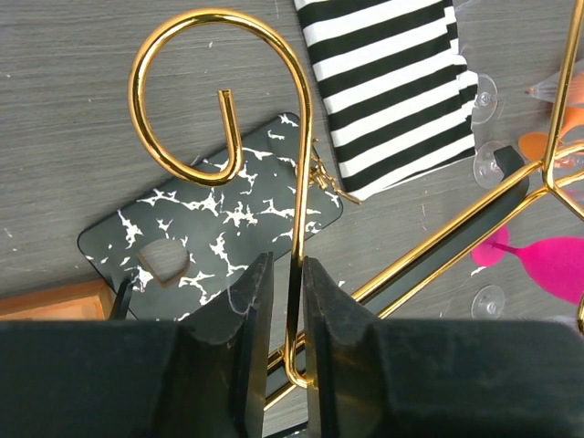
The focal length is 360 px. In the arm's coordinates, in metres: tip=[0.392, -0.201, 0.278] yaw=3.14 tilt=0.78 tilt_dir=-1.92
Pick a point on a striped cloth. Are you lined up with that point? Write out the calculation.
Striped cloth: pixel (398, 87)
Spot straight below the gripper: (214, 199)
Error right in the picture ~ 0.225 m
Error up in the picture ~ 0.133 m
Picture right, in the arm's axes = (cos(yaw), sin(yaw)) = (cos(3.14), sin(3.14)) = (-1.000, 0.002)
Picture up, in the arm's axes = (-sin(yaw), cos(yaw)) = (-0.002, -1.000)
Move = error right * picture right + error up * picture up = 0.225 * (-1.000, 0.002) + 0.133 * (-0.002, -1.000) = (-0.225, -0.133) m
Goal = tip + move = (0.392, -0.201) + (-0.225, -0.133) = (0.167, -0.334) m
Length of the move = sqrt((-0.225)**2 + (-0.133)**2) = 0.261 m
Lined up (within 0.02 m)? 0.261 >= 0.02, so no
